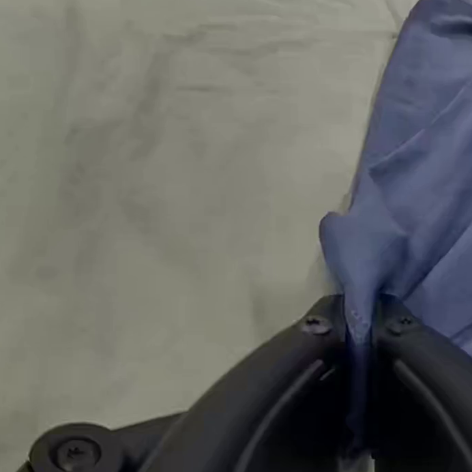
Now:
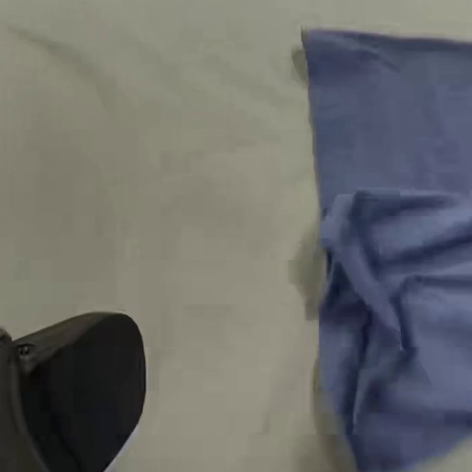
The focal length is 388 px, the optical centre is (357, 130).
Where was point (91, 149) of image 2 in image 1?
[109, 11]
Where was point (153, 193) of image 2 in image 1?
[162, 30]
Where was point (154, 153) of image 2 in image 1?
[164, 12]
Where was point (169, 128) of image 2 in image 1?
[178, 2]
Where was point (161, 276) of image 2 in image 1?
[161, 69]
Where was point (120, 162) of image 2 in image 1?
[134, 16]
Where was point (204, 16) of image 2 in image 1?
out of view
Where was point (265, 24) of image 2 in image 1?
out of view
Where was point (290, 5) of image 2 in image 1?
out of view
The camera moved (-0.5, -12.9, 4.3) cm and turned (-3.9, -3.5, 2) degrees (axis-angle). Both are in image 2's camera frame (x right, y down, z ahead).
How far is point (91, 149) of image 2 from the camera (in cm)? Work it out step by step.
Match in image 1: (109, 11)
Lens distortion: too large to triangulate
Depth by eye ≈ 24.4 cm
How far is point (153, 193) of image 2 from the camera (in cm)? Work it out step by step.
Match in image 1: (162, 30)
Lens distortion: too large to triangulate
Depth by eye ≈ 22.5 cm
